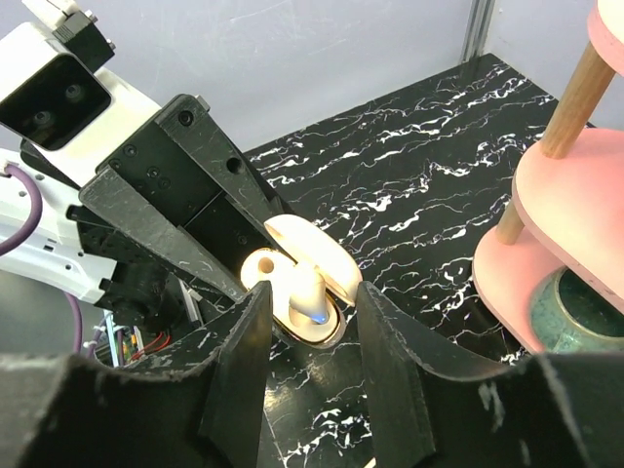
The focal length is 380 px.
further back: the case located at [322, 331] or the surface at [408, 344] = the case located at [322, 331]
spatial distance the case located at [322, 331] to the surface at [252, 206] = 71 millimeters
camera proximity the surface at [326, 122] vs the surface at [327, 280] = the surface at [327, 280]
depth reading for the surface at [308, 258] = 155 millimeters
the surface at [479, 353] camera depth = 482 millimeters
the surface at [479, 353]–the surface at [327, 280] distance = 407 millimeters
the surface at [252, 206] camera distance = 188 millimeters
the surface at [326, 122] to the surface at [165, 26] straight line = 321 millimeters
